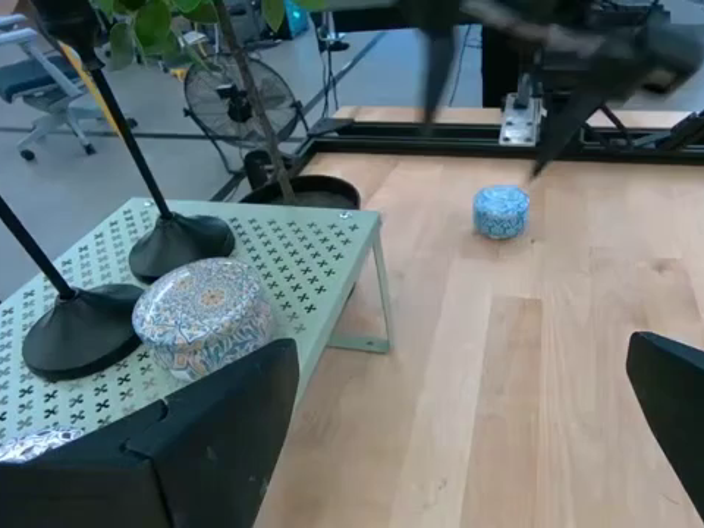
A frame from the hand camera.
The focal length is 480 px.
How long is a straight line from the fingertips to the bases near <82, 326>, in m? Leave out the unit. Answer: 0.236
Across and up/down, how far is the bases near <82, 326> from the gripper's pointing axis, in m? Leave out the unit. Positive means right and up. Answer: (-0.189, -0.059)
